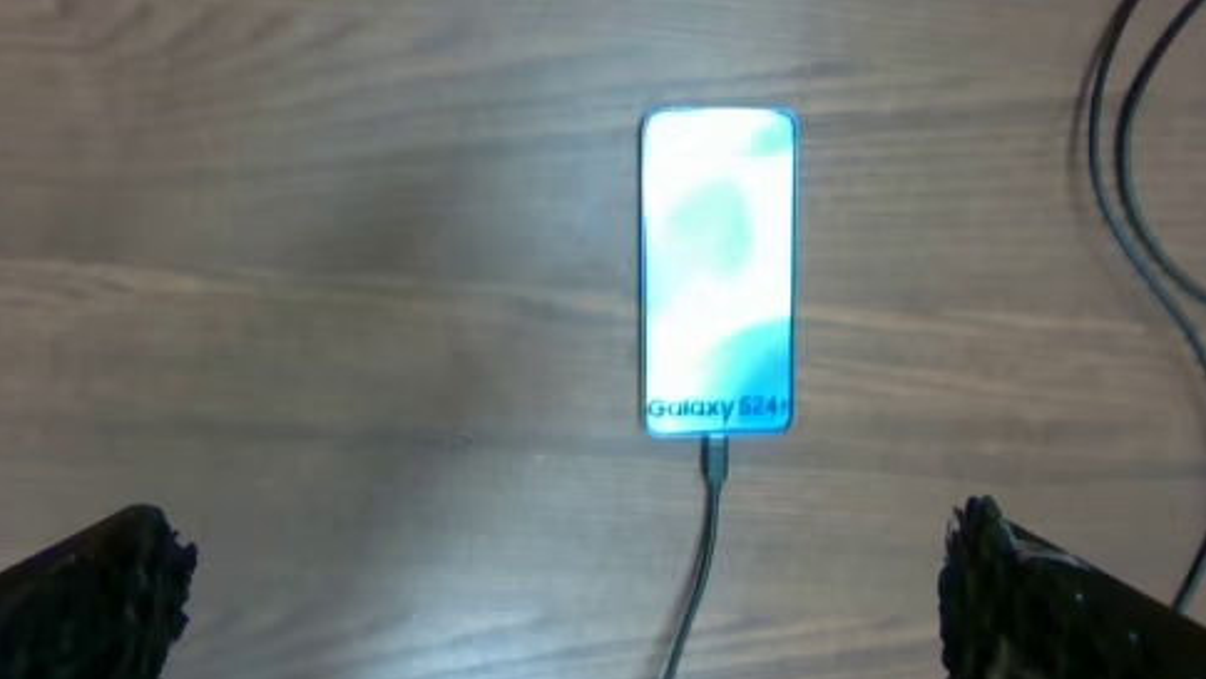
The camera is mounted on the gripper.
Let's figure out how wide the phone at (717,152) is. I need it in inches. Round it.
approximately 3 in

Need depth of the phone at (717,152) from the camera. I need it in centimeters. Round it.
approximately 39 cm

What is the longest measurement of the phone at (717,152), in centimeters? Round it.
approximately 16 cm

